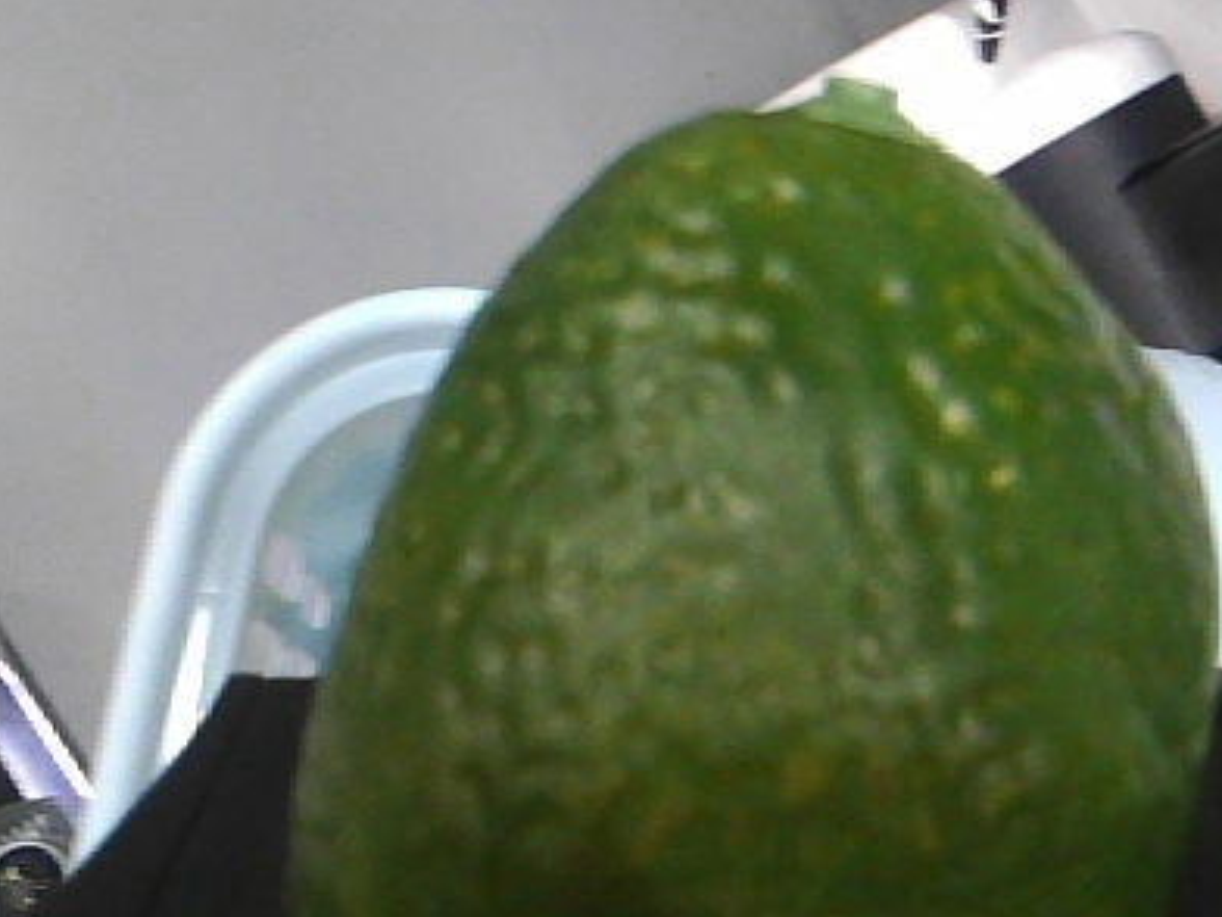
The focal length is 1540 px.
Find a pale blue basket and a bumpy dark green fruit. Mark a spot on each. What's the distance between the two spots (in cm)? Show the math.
Pale blue basket: pixel (173, 578), depth ≈ 28.6 cm
Bumpy dark green fruit: pixel (762, 578), depth ≈ 8.2 cm
Difference across the image ≈ 10.7 cm
Depth difference = 28.6 − 8.2 = 20.4 cm
Total distance = √(difference across the image² + depth difference²) = √(10.7² + 20.4²) = 23.0 cm
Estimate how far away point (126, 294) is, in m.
1.13
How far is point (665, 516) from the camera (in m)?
0.08
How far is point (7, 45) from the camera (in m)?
1.14
